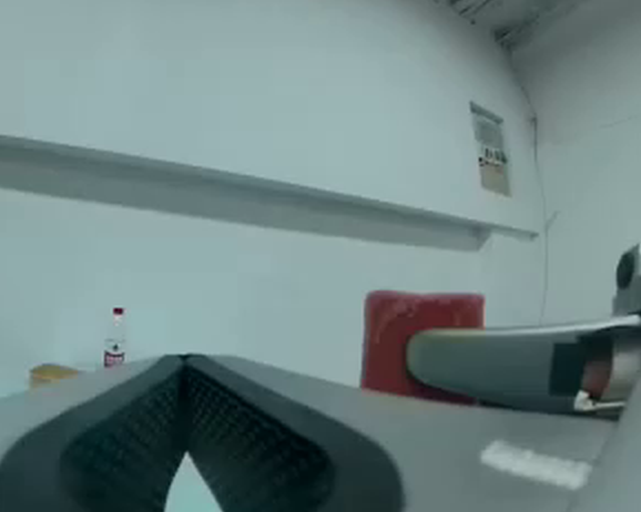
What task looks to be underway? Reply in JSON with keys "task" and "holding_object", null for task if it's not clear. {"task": null, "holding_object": false}
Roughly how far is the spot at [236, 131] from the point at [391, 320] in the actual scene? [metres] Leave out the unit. 1.128
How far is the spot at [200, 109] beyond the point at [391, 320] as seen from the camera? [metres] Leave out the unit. 0.885
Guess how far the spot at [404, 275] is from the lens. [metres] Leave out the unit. 1.889
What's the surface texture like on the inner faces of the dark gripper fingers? They're covered in a fine grid of small bumps or dimples.
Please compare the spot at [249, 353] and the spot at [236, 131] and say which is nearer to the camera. spot at [236, 131]
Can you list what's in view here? Dark gripper fingers, a clear bottle with a red cap, a yellowish-brown item, a red block-like object, a grey arm-like part, a white wall with a ledge, and a panel or notice on the wall.
